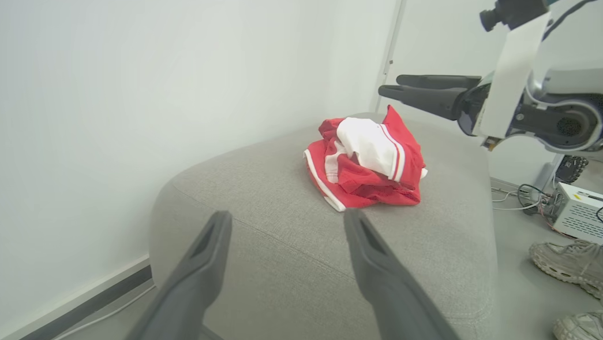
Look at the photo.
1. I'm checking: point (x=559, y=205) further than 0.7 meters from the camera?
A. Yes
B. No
A
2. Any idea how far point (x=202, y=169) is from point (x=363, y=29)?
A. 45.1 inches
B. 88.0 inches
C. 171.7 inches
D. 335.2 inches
A
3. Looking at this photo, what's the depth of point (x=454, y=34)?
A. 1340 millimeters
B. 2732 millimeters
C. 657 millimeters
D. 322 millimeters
A
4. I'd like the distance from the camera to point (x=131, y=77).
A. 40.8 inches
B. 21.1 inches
B
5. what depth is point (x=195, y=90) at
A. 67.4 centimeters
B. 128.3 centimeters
A
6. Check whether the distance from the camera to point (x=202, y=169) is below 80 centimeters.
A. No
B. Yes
B
